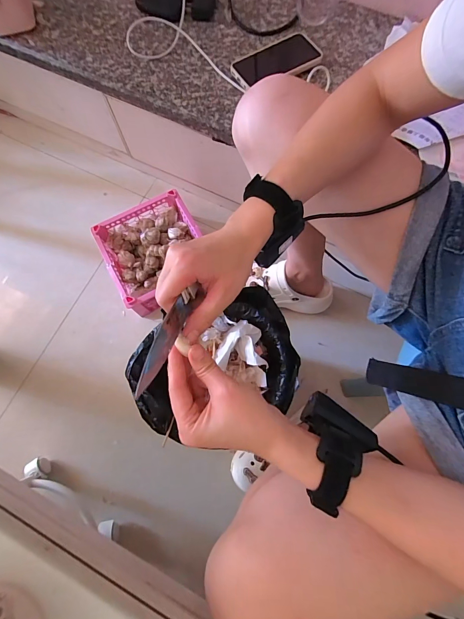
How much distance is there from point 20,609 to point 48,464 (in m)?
0.550

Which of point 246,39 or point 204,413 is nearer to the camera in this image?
point 204,413

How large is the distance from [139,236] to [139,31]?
411mm

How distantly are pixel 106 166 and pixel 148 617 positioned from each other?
96.0 cm

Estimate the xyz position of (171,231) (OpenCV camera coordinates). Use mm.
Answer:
(-141, -184, 706)

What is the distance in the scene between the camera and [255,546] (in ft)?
0.884

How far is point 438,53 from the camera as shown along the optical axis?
0.223 metres

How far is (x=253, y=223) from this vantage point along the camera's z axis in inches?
11.58

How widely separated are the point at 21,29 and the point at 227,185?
51.3 cm

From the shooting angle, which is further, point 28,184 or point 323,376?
point 28,184

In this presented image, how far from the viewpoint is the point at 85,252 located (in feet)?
2.678

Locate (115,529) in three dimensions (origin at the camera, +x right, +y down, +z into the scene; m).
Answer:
(-0.245, 0.456, 0.668)

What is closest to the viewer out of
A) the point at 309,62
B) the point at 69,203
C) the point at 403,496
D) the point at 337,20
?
the point at 403,496

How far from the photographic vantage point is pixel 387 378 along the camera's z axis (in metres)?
0.391

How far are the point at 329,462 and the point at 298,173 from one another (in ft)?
0.851

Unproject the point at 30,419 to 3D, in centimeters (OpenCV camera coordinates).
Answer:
(-46.0, 24.6, 70.8)

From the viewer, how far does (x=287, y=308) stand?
0.760 metres

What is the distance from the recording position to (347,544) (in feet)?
0.860

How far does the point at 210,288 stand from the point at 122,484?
615 millimetres

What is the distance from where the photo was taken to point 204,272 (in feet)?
0.878

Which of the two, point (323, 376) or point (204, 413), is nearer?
point (204, 413)

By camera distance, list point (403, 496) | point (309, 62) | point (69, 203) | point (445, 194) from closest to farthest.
point (403, 496)
point (445, 194)
point (309, 62)
point (69, 203)

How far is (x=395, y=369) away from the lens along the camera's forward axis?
38.8 cm
